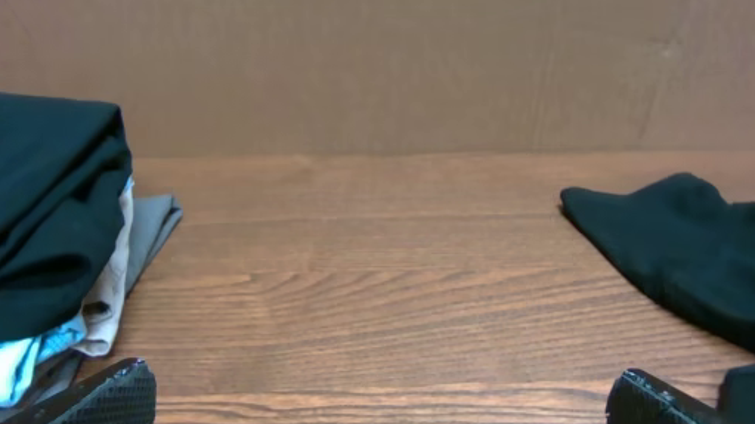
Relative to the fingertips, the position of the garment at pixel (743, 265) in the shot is higher.
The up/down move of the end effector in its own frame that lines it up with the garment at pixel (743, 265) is 14.1 centimetres down.
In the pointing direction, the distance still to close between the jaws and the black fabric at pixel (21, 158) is 22.6 centimetres.
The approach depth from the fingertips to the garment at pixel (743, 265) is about 27.2 centimetres.
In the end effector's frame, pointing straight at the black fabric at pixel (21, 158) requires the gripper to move down.
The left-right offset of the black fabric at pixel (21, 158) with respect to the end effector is 24.0 centimetres left.
